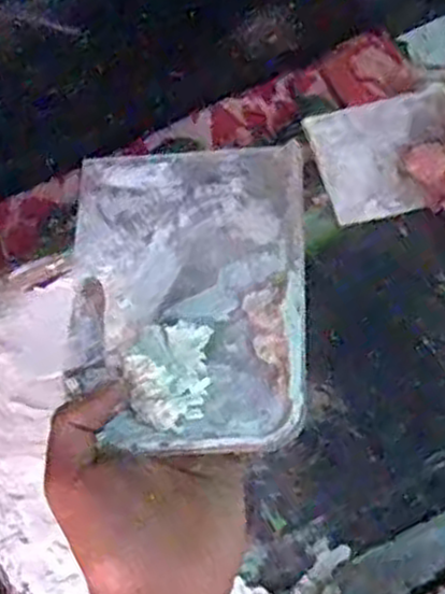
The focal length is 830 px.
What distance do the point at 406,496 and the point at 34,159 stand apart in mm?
461

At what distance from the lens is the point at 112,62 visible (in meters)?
0.810

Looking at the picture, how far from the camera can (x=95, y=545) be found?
33.6 cm

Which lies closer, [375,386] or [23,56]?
[375,386]

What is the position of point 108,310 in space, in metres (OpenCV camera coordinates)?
(-0.056, 0.007, 0.402)

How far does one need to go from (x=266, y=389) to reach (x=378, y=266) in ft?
1.174

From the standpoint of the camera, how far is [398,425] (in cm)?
66.8

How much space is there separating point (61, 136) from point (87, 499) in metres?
0.526

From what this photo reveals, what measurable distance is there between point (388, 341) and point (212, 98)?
0.319m

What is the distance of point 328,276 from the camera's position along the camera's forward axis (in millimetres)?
697

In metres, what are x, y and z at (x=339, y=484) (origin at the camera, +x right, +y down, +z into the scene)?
(0.091, 0.147, 0.651)

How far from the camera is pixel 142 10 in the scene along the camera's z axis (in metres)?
0.808

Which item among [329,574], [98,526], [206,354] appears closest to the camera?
[98,526]

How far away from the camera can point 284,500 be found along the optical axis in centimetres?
64.5

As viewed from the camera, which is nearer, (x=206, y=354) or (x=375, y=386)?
(x=206, y=354)

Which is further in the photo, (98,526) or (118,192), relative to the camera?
(118,192)

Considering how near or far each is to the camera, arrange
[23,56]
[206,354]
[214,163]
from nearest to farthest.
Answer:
[206,354] < [214,163] < [23,56]

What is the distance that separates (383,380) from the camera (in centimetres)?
68.1

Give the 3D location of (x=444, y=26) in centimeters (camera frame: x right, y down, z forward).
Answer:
(24.1, -29.4, 91.3)

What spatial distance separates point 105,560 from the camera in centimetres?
33.5

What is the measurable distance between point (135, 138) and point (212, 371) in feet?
1.628

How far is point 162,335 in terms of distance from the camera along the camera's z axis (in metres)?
0.379

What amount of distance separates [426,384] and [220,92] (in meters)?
0.365
